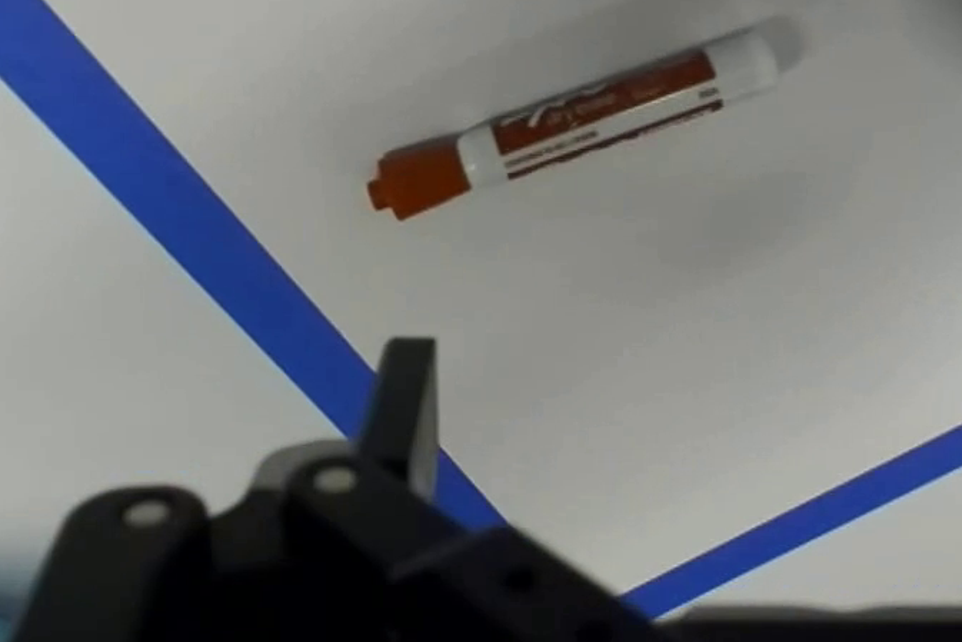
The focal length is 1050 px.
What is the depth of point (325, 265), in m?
0.321
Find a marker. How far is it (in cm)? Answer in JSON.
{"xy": [721, 72], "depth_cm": 29.3}
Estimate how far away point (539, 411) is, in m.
0.370
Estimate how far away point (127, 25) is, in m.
0.269
